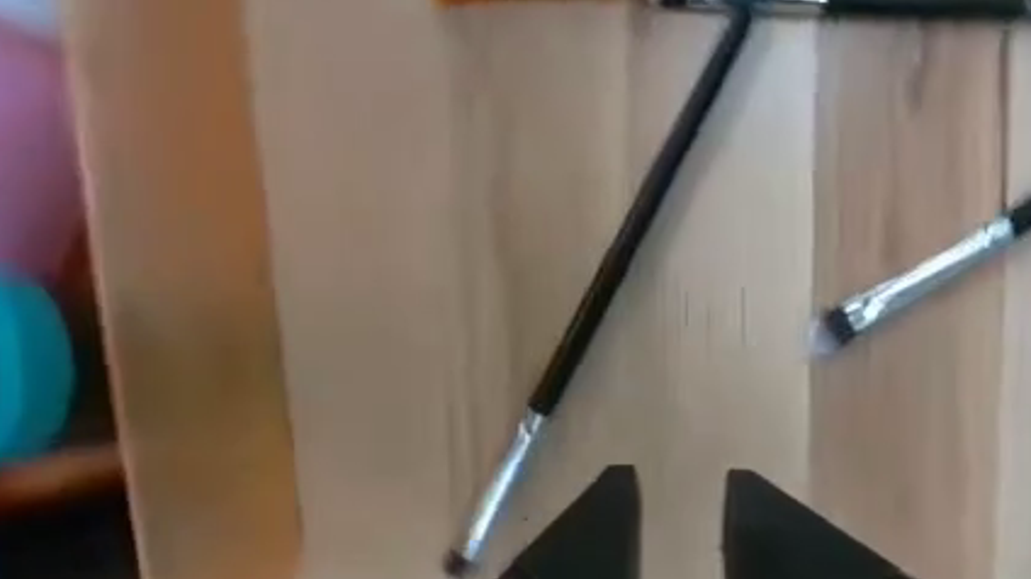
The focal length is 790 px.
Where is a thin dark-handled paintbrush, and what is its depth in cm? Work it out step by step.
Location: (570, 351)
Edge pixels: (452, 576), (747, 13)
Size in the image = √((747 − 452)² + (576 − 13)²) = 636 px
Real size ≈ 15.2 cm
Distance = focal length × real size ÷ size in the image = 790 × 15.2 ÷ 636 = 18.9 cm
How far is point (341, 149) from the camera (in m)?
0.192
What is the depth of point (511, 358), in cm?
19.2
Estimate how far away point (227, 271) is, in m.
0.172
